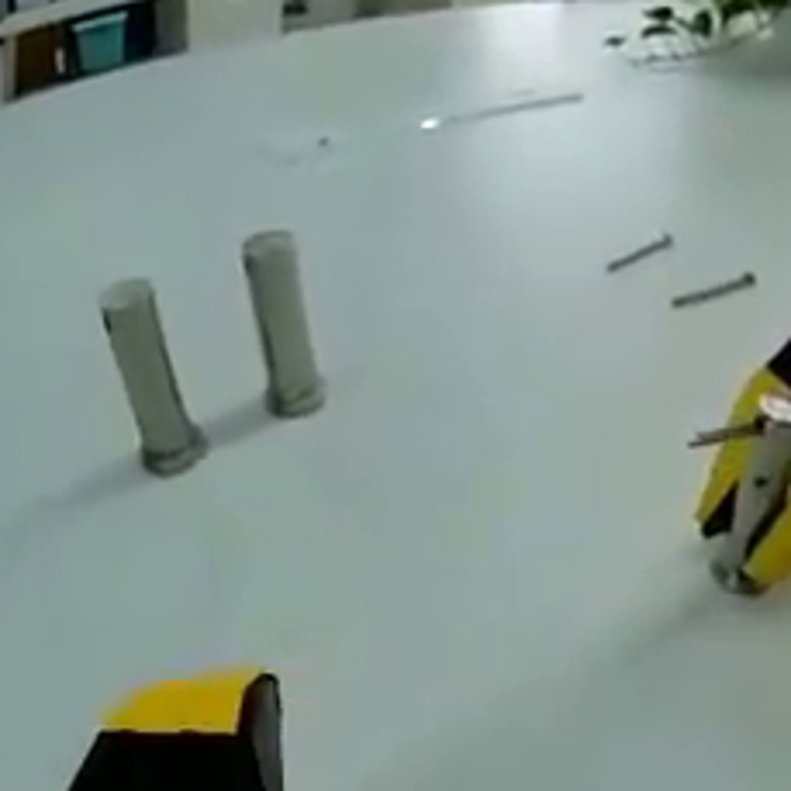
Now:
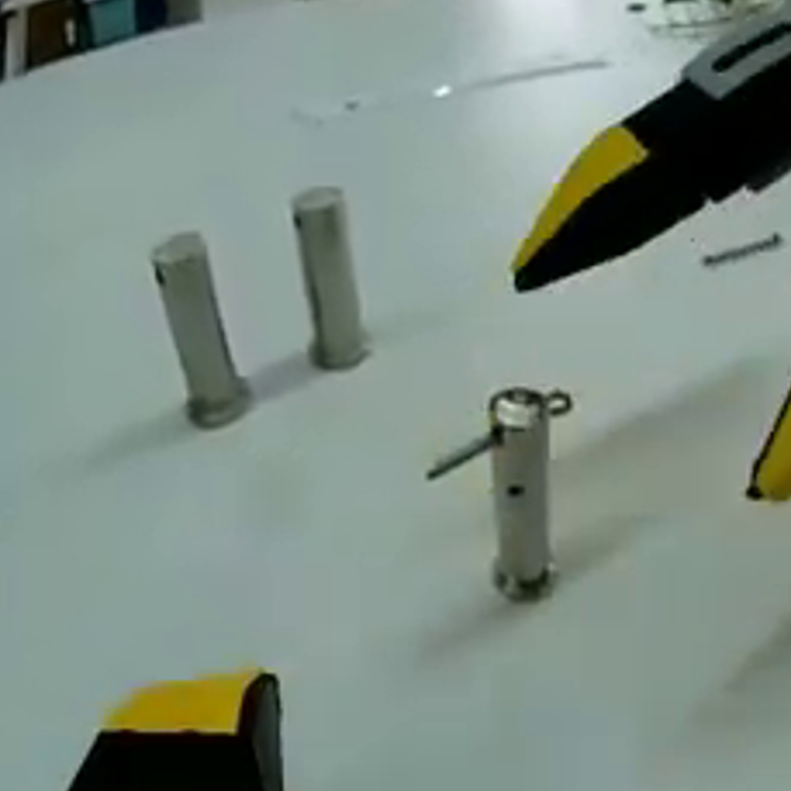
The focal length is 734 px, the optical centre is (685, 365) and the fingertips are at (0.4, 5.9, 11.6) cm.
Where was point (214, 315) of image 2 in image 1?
[164, 362]
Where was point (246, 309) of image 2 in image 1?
[196, 356]
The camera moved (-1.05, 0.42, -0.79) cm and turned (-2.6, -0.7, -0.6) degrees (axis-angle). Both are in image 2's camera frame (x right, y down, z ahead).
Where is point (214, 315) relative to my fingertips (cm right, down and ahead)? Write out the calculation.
Same point in image 1: (164, 362)
Lens distortion: too large to triangulate
Estimated depth ≈ 20.5 cm
Right of the camera ≈ -15.5 cm
Down from the camera ≈ -1.7 cm
From the fingertips = (right, down, depth) - fingertips = (-15.5, -1.7, 20.5) - (0.4, 5.9, 11.6) = (-15.9, -7.6, 8.9) cm
Between the fingers? no
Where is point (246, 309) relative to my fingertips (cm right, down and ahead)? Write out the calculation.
Same point in image 1: (196, 356)
Lens distortion: too large to triangulate
Estimated depth ≈ 27.3 cm
Right of the camera ≈ -18.8 cm
Down from the camera ≈ -2.4 cm
From the fingertips = (right, down, depth) - fingertips = (-18.8, -2.4, 27.3) - (0.4, 5.9, 11.6) = (-19.2, -8.3, 15.7) cm
Between the fingers? no
